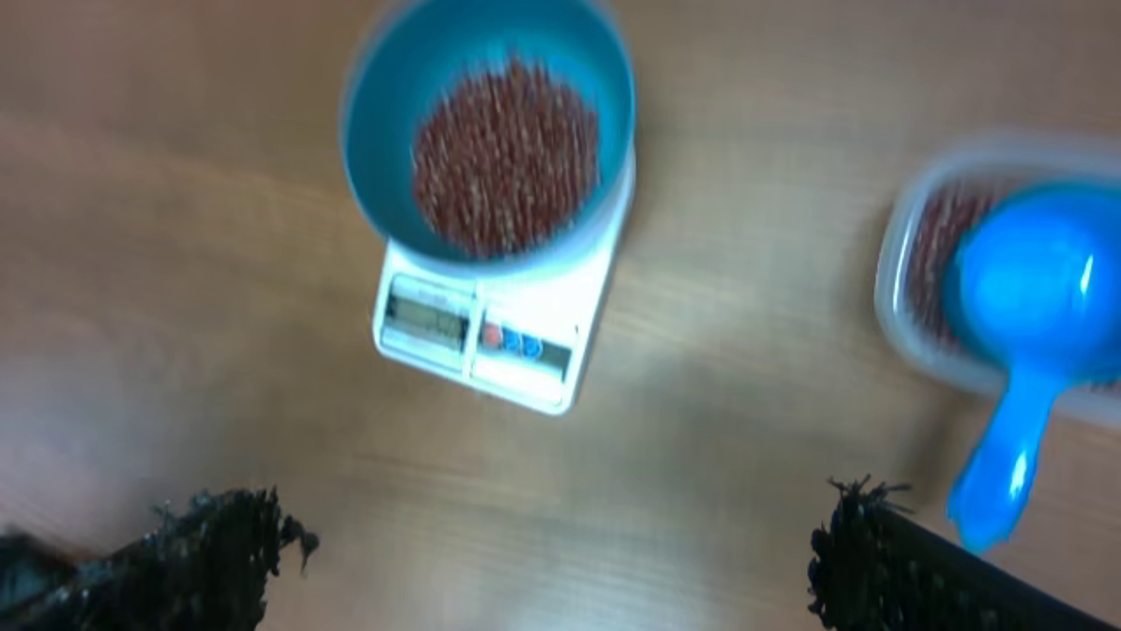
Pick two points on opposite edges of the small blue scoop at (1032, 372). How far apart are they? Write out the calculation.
Actual size ≈ 13.6 cm
Edges: (1032, 188), (1032, 481)
Size in the image = 481 − 188 = 293 px
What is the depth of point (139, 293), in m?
0.49
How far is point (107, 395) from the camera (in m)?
0.49
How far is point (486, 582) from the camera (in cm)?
40.0
